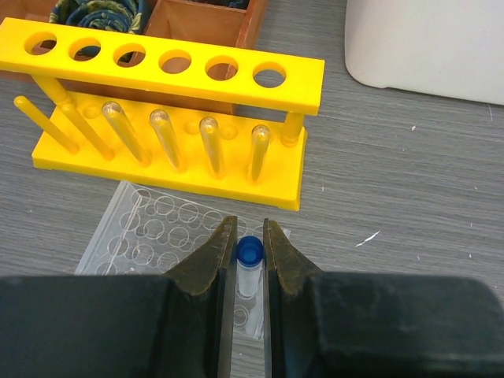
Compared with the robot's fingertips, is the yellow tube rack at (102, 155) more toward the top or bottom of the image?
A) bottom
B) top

B

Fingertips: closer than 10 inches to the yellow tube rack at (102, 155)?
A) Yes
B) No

A

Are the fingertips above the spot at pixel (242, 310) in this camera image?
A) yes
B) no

A

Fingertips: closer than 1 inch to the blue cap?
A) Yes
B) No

A

